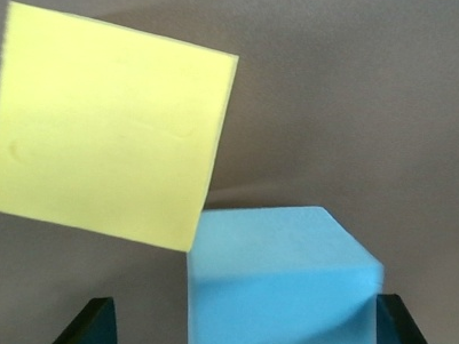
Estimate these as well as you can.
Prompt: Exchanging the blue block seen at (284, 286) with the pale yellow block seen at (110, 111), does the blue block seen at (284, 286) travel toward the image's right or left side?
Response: Left.

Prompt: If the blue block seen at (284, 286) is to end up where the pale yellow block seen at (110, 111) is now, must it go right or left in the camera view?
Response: Left.

